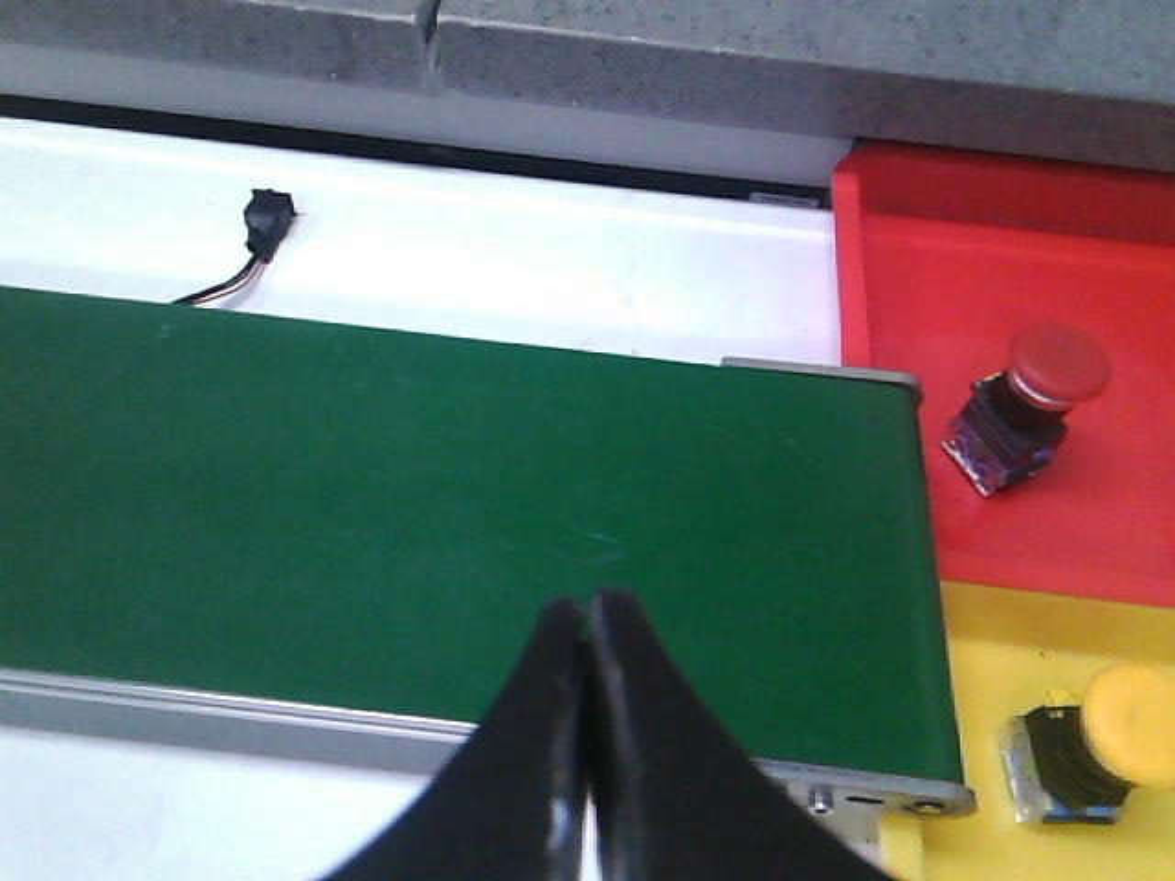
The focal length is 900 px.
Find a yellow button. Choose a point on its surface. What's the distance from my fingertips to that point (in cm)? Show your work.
Where the fingertips would meet: pixel (598, 665), depth: about 11.7 cm
Yellow button: pixel (1098, 733), depth: about 27.2 cm
Ahead = object depth - fingertip depth = 27.2 - 11.7 = 15.5 cm
Right of the fingertips: about 15.1 cm
Down from the fingertips: about 6.2 cm
Straight-line distance = sqrt(ahead^2 + right^2 + down^2) = sqrt(15.5^2 + 15.1^2 + 6.2^2) = 22.5 cm
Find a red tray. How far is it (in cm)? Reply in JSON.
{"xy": [992, 257], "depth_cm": 47.8}
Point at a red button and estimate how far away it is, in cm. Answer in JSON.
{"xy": [1027, 402], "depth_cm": 35.1}
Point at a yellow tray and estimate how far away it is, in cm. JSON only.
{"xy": [1027, 650], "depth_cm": 35.3}
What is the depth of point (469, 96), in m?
0.461
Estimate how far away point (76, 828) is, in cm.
31.1
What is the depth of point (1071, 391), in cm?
33.5
